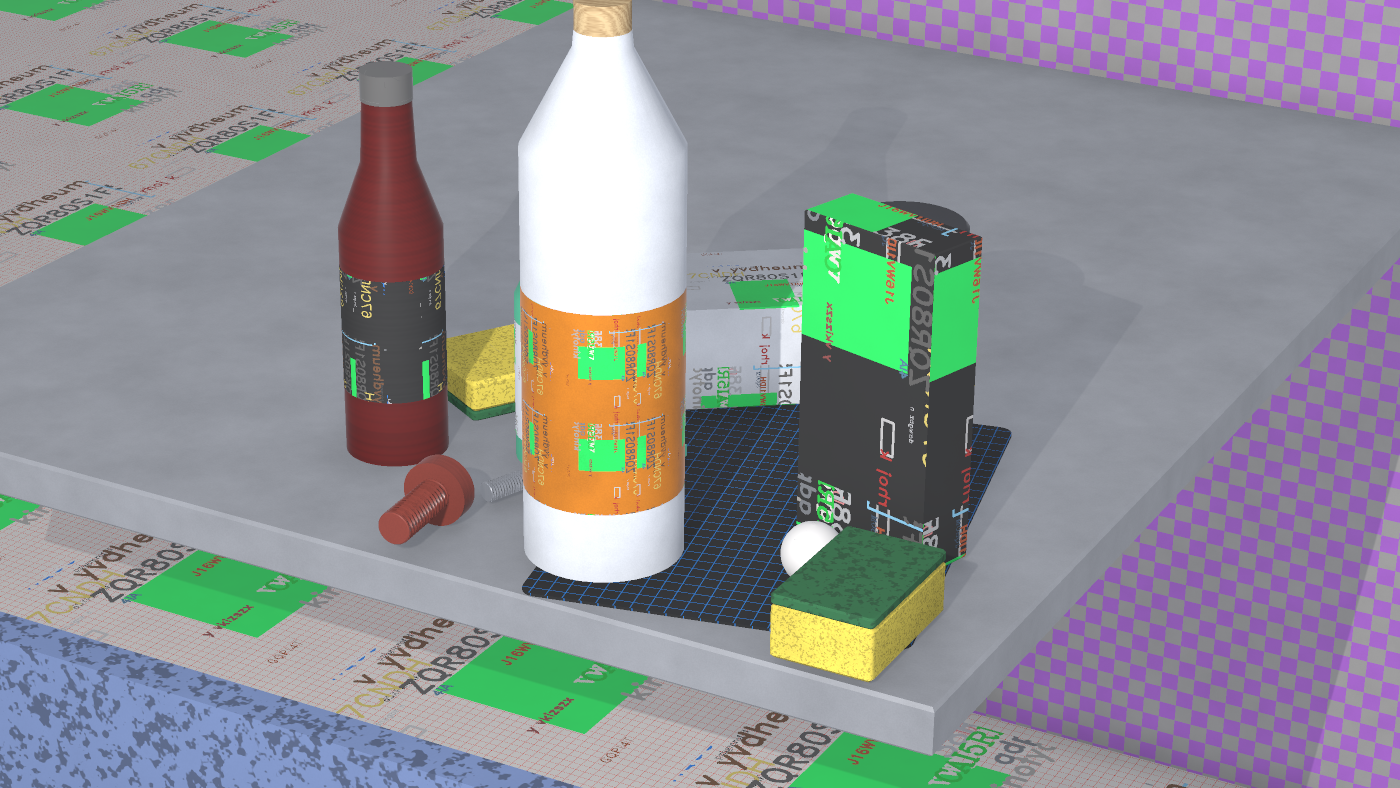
the sponge near <857, 603> to the box near <887, 372> dist	0.14 m
the bottle near <603, 312>–the spot at <631, 472> distance	0.09 m
the bolt near <428, 498> camera distance	1.67 m
the bottle near <603, 312> camera distance	1.57 m
depth to the box near <887, 372>	1.62 m
the sponge near <857, 603> camera range	1.54 m
the bolt near <428, 498> / the spot at <610, 273> distance	0.19 m
